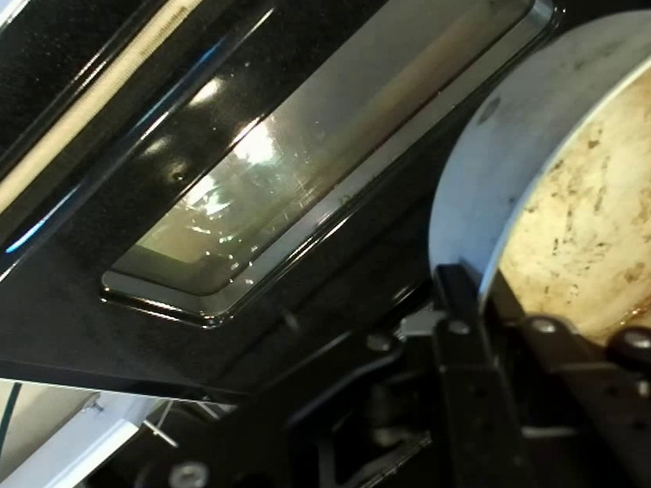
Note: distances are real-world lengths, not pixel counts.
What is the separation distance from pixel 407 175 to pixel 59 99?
27.3 centimetres

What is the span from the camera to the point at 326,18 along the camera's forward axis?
0.349 meters

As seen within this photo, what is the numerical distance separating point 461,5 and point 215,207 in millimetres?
270

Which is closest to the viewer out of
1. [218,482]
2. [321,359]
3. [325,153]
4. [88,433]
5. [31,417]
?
[218,482]

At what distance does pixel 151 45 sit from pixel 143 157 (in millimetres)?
69

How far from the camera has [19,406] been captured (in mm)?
1170

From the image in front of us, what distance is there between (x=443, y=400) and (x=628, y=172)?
159mm

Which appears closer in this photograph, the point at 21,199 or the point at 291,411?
the point at 291,411

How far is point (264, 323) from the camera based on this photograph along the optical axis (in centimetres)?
57.6

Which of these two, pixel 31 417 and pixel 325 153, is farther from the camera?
pixel 31 417

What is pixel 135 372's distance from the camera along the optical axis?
1.825 ft

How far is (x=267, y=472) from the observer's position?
0.089 m

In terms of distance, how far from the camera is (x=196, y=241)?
0.534m

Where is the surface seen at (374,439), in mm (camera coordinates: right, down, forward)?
(11, 42, 123)

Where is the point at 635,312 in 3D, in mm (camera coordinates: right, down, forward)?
(132, 29, 236)

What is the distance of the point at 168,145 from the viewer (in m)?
0.372

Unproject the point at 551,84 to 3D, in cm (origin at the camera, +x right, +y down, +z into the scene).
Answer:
(5.9, -4.2, 14.6)

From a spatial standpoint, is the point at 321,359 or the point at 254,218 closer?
the point at 321,359

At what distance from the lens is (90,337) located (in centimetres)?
48.5

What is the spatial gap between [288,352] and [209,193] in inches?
8.31

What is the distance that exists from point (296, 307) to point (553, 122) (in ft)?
1.515

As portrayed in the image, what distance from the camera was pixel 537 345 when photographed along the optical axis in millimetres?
118

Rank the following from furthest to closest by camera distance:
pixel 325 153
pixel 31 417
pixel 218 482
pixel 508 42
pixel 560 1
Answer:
pixel 31 417
pixel 325 153
pixel 508 42
pixel 560 1
pixel 218 482
